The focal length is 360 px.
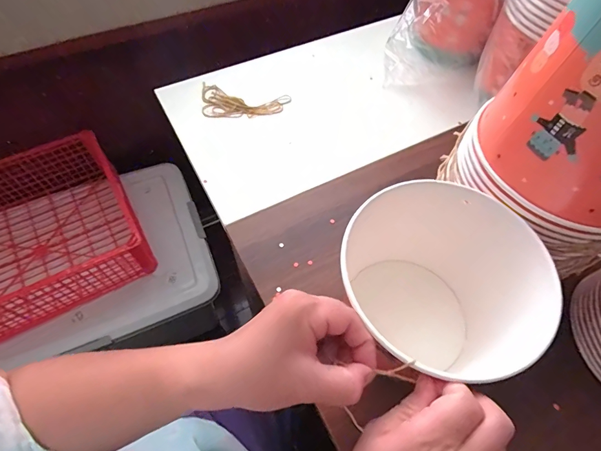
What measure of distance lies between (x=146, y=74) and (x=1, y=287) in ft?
1.922

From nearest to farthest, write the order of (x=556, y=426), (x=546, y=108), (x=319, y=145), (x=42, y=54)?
1. (x=546, y=108)
2. (x=556, y=426)
3. (x=319, y=145)
4. (x=42, y=54)

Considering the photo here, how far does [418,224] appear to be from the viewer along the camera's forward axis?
0.377 m

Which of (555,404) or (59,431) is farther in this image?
(555,404)

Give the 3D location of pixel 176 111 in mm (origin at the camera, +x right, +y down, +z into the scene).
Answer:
(-190, -174, 550)

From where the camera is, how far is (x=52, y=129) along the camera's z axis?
804 mm

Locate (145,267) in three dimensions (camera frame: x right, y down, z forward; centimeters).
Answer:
(-36.7, 9.9, 85.2)

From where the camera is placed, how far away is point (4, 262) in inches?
33.43

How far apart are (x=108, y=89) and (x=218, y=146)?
0.424 metres

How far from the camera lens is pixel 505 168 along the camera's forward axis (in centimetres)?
29.9

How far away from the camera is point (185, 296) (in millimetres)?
844

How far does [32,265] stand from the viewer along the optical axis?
0.851 m

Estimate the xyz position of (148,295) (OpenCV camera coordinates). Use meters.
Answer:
(-0.354, 0.163, 0.837)

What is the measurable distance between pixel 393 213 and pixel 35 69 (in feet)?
2.356

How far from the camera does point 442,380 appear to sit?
24.0 centimetres

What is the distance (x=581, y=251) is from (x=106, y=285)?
2.840ft

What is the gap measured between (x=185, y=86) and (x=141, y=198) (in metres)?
0.484

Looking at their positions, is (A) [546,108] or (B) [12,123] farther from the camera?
(B) [12,123]

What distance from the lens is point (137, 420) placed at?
26.8cm

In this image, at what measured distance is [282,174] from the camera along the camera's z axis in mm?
517

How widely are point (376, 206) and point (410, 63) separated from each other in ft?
1.121

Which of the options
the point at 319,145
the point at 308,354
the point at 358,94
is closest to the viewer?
the point at 308,354

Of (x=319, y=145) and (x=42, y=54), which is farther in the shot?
(x=42, y=54)
